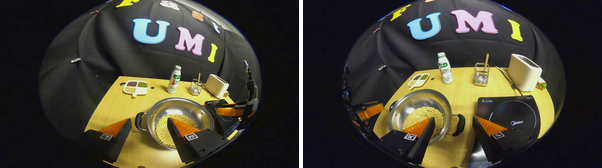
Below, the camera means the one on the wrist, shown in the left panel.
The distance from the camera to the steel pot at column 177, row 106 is 12.8 inches.
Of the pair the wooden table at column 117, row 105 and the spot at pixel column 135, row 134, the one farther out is the wooden table at column 117, row 105.
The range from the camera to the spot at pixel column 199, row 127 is 8.9 inches.
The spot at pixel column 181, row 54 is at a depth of 24.8 inches.
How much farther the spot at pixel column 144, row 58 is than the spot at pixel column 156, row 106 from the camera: 13.1 inches.
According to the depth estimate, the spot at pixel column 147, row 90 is 18.2 inches from the camera.
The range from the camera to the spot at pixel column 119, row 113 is 11.6 inches.
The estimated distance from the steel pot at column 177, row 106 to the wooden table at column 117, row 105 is 11.7 inches.
